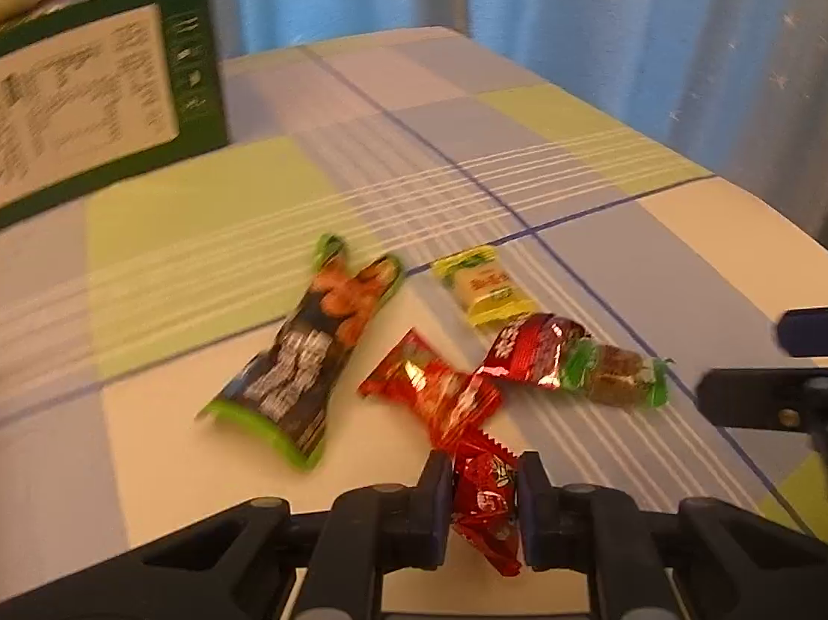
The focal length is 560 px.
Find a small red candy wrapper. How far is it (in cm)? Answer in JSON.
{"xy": [485, 501], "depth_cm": 13.6}
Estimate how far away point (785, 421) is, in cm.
14.8
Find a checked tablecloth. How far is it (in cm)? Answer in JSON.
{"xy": [218, 214], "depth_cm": 28.0}
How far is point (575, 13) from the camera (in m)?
0.658
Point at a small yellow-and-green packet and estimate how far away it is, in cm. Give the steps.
Position in the image: (483, 288)
Edge pixels: (458, 306), (506, 272)
Apparent size = sqrt((506 - 458)^2 + (306 - 272)^2) = 59 px
Real size ≈ 2.7 cm
Distance from the camera = focal length * real size / apparent size = 560 * 2.7 / 59 = 25.6 cm
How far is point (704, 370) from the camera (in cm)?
23.1
